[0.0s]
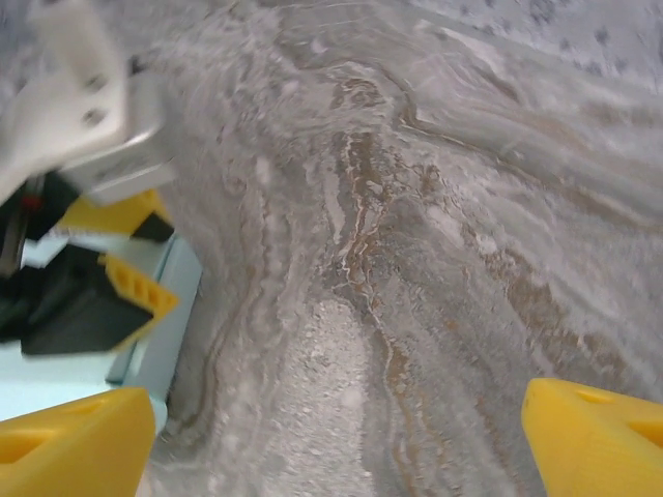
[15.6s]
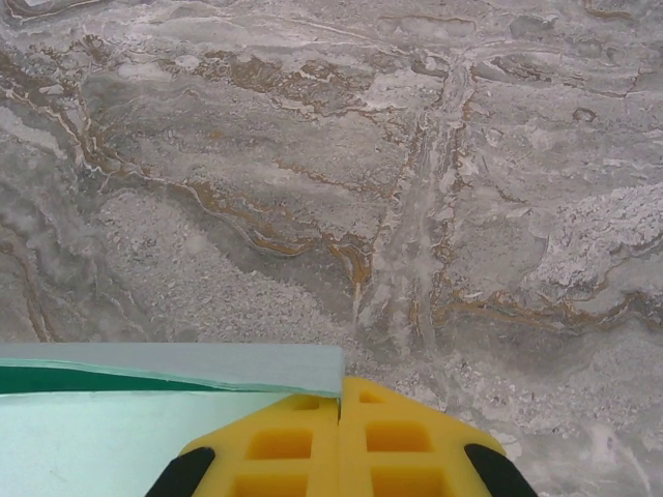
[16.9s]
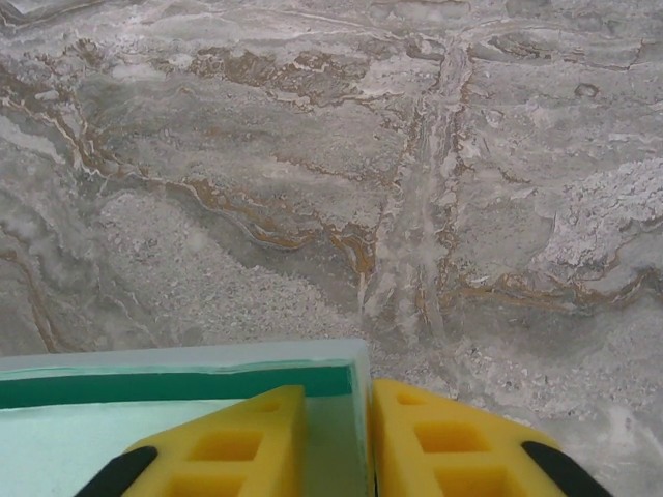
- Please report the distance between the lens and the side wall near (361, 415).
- 8.5 centimetres
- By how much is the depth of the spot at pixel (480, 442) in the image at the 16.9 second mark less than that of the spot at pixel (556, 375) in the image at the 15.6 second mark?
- 14.0 centimetres
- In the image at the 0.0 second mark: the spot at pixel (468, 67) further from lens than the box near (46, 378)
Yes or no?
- Yes
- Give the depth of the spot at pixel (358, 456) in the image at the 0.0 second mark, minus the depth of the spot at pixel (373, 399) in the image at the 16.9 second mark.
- 12.8 centimetres
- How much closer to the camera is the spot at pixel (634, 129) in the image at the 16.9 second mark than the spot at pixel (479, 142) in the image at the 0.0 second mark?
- 8.4 centimetres
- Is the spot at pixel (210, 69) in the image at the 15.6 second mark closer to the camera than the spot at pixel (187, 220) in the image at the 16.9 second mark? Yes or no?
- No
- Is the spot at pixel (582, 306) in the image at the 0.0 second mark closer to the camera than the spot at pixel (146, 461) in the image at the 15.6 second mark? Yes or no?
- No
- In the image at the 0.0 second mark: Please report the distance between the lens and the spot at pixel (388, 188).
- 31.3 centimetres
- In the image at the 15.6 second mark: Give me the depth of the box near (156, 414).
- 9.9 centimetres
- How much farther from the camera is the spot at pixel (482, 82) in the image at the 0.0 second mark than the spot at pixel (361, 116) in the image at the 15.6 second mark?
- 10.2 centimetres
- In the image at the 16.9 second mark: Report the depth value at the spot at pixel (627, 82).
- 25.2 centimetres
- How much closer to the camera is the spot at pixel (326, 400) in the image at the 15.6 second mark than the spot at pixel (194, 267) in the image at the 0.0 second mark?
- 20.4 centimetres
